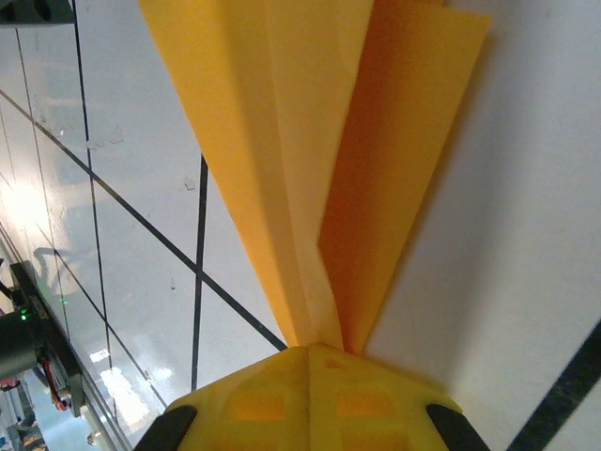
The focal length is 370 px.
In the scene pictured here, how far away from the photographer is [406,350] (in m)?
0.076

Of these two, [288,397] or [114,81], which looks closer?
[288,397]

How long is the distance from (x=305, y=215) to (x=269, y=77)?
31mm

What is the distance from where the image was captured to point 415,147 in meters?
0.063

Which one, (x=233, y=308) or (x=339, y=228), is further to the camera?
(x=233, y=308)

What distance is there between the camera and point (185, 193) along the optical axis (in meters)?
0.124

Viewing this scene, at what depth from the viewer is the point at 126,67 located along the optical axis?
132 mm

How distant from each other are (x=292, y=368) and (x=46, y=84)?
21.6cm

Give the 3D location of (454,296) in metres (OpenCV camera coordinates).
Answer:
(0.028, 0.012, 0.066)

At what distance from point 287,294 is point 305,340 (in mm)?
12

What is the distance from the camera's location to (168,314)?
0.521 feet

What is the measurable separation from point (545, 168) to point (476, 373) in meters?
0.038

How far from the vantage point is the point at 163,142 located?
0.126 m

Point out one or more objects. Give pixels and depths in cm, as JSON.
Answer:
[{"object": "creased folds", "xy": [310, 140], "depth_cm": 7.6}]

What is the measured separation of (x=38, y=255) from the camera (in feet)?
1.124

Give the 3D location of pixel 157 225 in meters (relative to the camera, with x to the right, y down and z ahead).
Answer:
(-0.056, -0.001, 0.146)

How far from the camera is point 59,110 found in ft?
0.650

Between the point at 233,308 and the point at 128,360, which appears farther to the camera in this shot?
the point at 128,360
